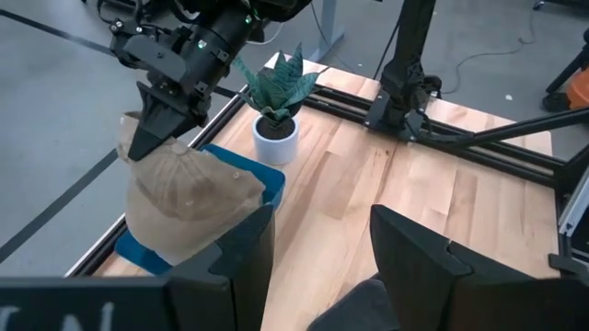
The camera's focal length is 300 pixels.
Compute the distance along the gripper's forward axis from the finger tips to the beige hat @ (193, 196). (in meters)
0.199 m
Looking at the gripper, is the beige hat @ (193, 196) off to its left or its right?
left
